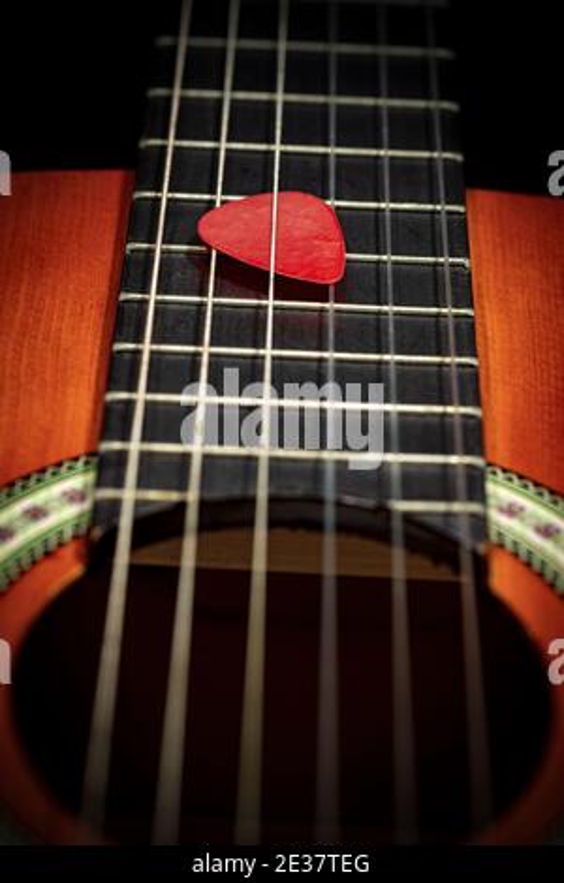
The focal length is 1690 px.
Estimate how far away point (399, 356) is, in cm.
29.5
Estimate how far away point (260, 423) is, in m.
0.281
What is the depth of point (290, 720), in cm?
26.9
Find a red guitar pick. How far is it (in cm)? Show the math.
Pixel: (292, 235)
Opposite edges: (200, 218), (343, 248)
Apparent size = √((343 - 200)² + (248 - 218)²) = 146 px
True size ≈ 2.7 cm
Distance from the camera = focal length × true size / apparent size = 1690 × 2.7 / 146 = 31.3 cm
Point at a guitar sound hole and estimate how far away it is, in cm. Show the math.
Pixel: (286, 696)
Opposite edges: (15, 684), (546, 707)
Apparent size = √((546 - 15)² + (707 - 684)²) = 531 px
True size ≈ 8.4 cm
Distance from the camera = focal length × true size / apparent size = 1690 × 8.4 / 531 = 26.7 cm
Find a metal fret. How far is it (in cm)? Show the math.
Pixel: (391, 504)
Opposite edges: (94, 493), (482, 508)
Apparent size = √((482 - 94)² + (508 - 493)²) = 388 px
True size ≈ 6.2 cm
Distance from the camera = focal length × true size / apparent size = 1690 × 6.2 / 388 = 27.0 cm
